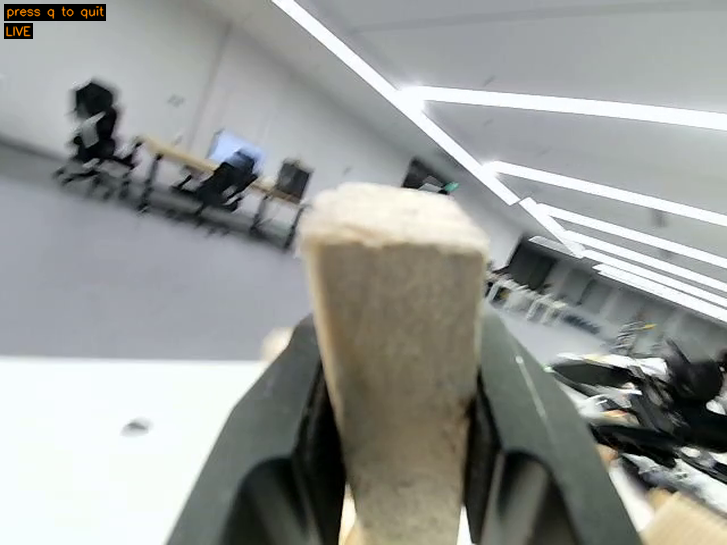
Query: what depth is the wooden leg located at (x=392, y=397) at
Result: around 6.0cm
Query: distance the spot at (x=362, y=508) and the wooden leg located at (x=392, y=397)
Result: around 3.2cm
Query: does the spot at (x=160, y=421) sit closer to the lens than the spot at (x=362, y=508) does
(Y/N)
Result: N
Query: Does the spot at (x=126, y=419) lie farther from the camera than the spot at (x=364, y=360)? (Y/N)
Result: Y
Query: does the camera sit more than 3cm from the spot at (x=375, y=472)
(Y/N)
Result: Y
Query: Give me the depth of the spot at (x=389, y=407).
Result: around 6.0cm
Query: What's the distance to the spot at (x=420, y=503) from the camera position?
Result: around 7.0cm
